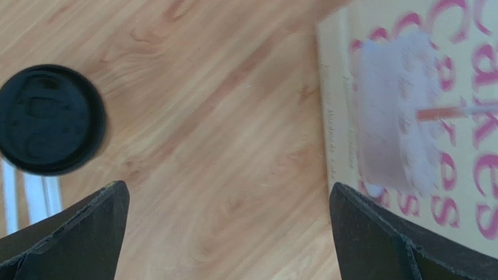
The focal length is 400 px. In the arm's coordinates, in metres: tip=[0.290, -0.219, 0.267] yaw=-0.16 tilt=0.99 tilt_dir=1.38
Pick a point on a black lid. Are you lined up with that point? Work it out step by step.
Black lid: pixel (48, 113)
Going straight down, the gripper lands at: (218, 190)
Gap right in the picture ~ -0.132 m
Gap up in the picture ~ 0.058 m
Picture right, in the arm's axes = (cos(yaw), sin(yaw)) = (cos(-0.16), sin(-0.16)) = (0.987, -0.159)
Picture up, in the arm's axes = (-sin(yaw), cos(yaw)) = (0.159, 0.987)
Move = gap right * picture right + gap up * picture up = -0.132 * (0.987, -0.159) + 0.058 * (0.159, 0.987) = (-0.121, 0.078) m
Target = tip + move = (0.290, -0.219) + (-0.121, 0.078) = (0.169, -0.141) m
Length of the move = sqrt((-0.121)**2 + 0.078**2) = 0.144 m
Lined up (within 0.02 m)? 0.144 >= 0.02, so no
